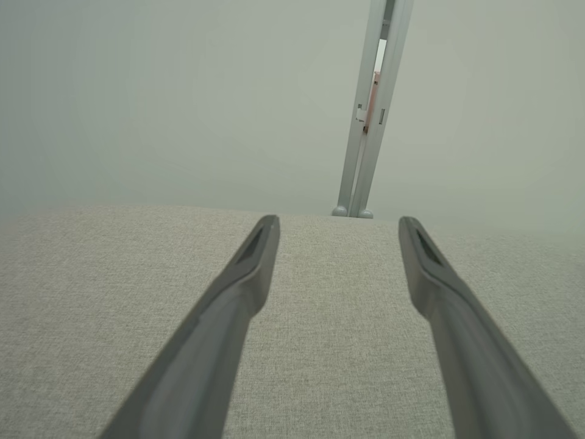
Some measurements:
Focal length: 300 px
<question>How far off is pixel (137, 181) from pixel (9, 204)? Report lengths in inches.</question>
<answer>~12.7 inches.</answer>
<question>Pixel (398, 66) is less than 40 inches from camera, true?</question>
<answer>Yep.</answer>
<question>nearer the camera? pixel (9, 204) or pixel (423, 14)</question>
<answer>Pixel (423, 14).</answer>
<question>Less than 26 inches between the lens and pixel (341, 284)?</question>
<answer>Yep.</answer>
<question>Less than 20 inches between the lens and pixel (137, 181)?</question>
<answer>Nope.</answer>
<question>What's the depth to pixel (570, 312)? Report lengths in inches.</question>
<answer>~11.5 inches.</answer>
